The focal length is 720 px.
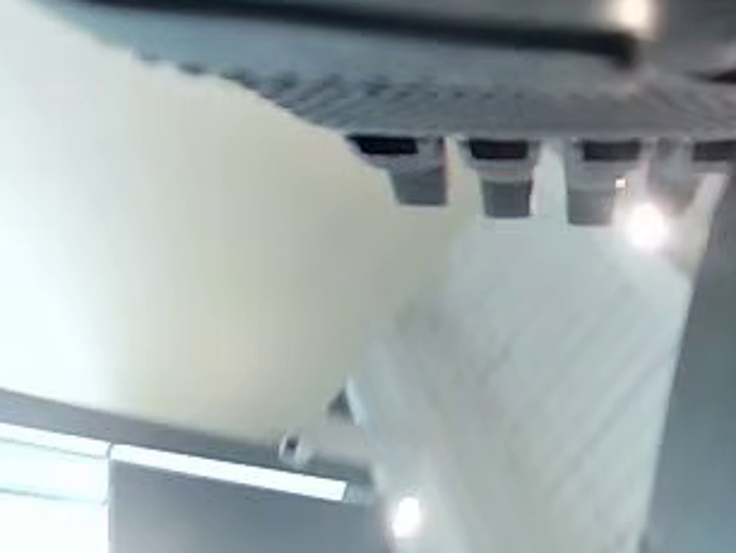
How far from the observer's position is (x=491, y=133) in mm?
94

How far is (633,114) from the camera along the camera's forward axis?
7.1cm

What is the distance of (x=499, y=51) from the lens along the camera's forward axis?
56mm

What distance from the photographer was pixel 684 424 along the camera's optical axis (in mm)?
68

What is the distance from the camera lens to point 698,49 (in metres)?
0.050

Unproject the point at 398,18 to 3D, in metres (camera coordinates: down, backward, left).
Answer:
(-0.019, -0.054, -0.002)

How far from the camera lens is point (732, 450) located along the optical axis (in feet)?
0.182

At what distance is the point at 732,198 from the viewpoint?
0.062 m

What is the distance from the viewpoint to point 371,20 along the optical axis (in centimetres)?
5.5

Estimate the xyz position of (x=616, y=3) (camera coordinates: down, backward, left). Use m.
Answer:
(-0.019, -0.049, -0.017)

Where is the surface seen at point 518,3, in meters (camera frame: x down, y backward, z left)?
(-0.020, -0.051, -0.011)

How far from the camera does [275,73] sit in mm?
69
